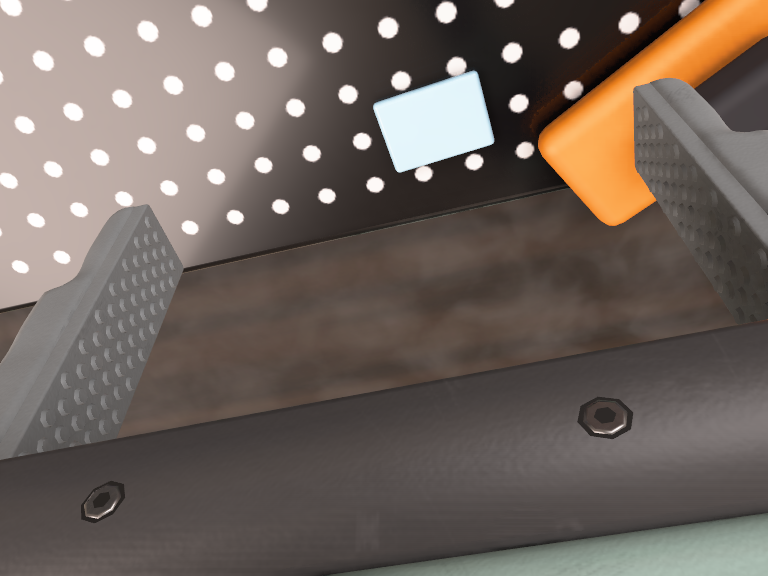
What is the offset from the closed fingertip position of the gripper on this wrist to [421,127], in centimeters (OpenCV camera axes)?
(1.5, -4.4, 12.4)

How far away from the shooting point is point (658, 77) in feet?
0.815

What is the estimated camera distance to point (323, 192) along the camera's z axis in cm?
29.9

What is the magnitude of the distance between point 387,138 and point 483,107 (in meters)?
0.042

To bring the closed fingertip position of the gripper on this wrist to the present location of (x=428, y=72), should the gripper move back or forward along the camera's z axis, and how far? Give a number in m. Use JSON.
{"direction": "forward", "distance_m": 0.114}

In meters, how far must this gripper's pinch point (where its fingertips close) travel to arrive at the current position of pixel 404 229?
0.176

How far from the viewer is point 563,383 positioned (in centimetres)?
6.3

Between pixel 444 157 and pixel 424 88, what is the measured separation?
3.2cm

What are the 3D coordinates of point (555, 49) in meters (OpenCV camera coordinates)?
(0.069, -0.095, 0.259)

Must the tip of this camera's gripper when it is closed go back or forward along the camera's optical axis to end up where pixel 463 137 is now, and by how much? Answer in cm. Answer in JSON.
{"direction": "forward", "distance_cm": 12.7}

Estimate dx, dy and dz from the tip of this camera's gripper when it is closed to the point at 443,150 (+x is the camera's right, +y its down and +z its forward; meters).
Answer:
(0.025, -0.036, 0.131)

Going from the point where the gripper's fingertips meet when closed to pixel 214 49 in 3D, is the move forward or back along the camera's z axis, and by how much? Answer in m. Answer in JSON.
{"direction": "forward", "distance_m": 0.107}

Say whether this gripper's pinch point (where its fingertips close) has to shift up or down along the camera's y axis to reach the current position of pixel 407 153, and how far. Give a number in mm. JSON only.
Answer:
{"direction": "up", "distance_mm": 35}

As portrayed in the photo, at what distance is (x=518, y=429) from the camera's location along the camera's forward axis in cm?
6.0

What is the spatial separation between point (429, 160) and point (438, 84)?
0.034 metres

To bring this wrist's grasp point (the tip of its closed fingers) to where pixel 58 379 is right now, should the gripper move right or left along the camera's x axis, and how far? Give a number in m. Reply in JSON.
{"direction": "left", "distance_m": 0.056}

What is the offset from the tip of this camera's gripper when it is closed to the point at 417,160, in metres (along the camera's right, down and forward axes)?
(0.014, -0.032, 0.134)

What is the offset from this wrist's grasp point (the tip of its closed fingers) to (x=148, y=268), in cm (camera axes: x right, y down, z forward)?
(-5.4, 2.0, -0.4)

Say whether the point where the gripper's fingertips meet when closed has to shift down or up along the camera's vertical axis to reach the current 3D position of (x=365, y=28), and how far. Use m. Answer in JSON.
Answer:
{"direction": "up", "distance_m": 0.077}

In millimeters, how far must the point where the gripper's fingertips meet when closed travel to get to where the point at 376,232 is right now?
176
